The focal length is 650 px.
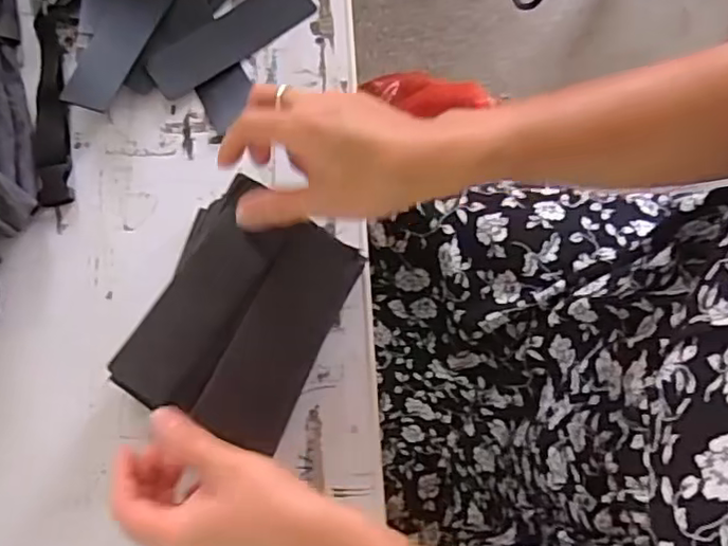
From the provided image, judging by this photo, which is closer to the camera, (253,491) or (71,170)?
(253,491)

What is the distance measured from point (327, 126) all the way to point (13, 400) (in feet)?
1.04

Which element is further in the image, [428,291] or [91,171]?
[428,291]

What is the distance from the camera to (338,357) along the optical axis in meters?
0.48

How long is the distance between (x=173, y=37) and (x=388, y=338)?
371 millimetres

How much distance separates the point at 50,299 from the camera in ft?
1.59

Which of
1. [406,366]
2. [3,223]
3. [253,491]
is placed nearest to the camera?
[253,491]

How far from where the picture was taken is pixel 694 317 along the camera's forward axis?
1.031 feet

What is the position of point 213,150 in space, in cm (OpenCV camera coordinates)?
(-12.4, -10.0, 51.6)

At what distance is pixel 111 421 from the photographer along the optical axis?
467 millimetres

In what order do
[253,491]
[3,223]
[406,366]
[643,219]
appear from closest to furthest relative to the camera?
[253,491], [3,223], [643,219], [406,366]

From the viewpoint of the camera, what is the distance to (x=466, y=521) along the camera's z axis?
719mm

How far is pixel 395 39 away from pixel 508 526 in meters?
1.07

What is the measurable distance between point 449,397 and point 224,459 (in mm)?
404

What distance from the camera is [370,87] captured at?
1278 mm

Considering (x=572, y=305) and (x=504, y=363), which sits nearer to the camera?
(x=572, y=305)

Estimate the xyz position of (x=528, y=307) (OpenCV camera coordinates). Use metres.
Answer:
(0.135, 0.028, 0.565)

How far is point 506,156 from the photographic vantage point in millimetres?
375

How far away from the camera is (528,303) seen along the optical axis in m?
0.57

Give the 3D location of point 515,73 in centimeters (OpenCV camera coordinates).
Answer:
(31.7, -42.5, 141.0)

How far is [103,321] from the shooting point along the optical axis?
0.48 m

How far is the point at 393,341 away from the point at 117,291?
31.7 cm

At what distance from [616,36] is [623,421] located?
1271 millimetres
